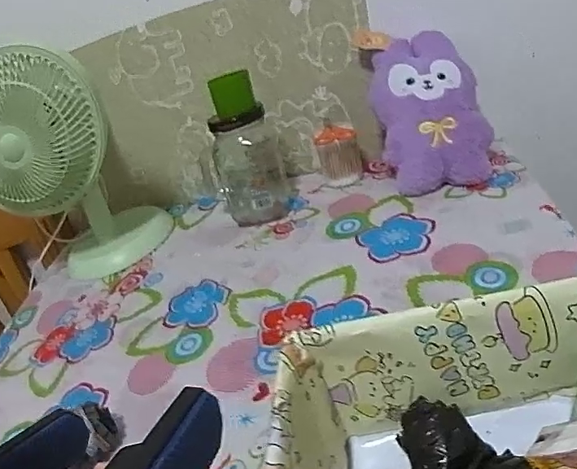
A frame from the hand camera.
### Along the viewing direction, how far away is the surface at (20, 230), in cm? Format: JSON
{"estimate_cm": 79.3}

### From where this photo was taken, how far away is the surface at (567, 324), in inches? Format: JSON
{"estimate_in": 9.4}

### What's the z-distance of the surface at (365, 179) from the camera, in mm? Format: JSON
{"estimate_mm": 664}

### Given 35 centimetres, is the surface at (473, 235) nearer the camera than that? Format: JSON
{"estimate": false}

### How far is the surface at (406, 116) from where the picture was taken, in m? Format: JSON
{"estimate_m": 0.575}

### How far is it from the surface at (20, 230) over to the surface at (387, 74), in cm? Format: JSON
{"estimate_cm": 65.4}

